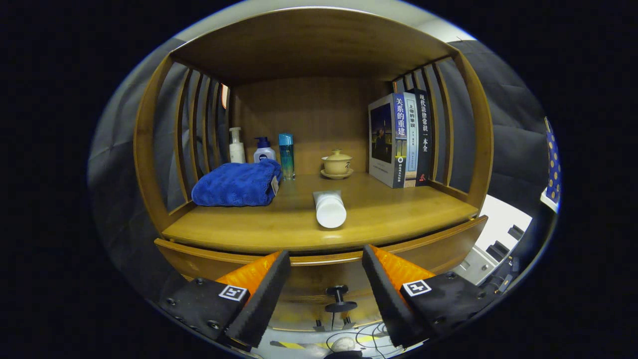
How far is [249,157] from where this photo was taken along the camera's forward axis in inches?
18.54

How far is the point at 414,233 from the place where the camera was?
18.1 centimetres

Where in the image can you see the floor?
[369, 339]

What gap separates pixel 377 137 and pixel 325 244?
1.107 ft

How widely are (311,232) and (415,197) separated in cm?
21.6

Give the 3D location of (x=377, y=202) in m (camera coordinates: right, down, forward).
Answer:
(0.097, 0.034, 0.281)

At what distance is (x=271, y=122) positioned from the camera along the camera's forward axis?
444 millimetres

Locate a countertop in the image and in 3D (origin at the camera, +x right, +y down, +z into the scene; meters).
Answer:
(239, 227), at (-0.122, 0.068, 0.209)

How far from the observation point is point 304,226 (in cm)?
22.0

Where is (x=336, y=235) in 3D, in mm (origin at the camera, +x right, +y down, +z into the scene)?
(17, 71, 196)

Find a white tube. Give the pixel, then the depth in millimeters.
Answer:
[330,209], 209 millimeters

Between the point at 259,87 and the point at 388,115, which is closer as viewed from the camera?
the point at 388,115

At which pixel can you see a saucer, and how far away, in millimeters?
(337, 176), 422 millimeters

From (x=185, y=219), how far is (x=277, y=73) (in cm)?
47.6

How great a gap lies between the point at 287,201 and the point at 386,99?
326 mm

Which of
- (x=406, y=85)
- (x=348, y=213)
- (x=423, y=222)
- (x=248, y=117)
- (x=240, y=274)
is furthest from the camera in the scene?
(x=248, y=117)

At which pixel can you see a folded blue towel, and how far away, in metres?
(237, 183), 0.270 metres

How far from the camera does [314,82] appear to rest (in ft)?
1.345

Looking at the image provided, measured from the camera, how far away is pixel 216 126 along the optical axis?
1.179 feet

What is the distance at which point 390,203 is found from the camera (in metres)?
0.272

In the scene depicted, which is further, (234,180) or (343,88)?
(343,88)

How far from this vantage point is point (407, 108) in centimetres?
27.0
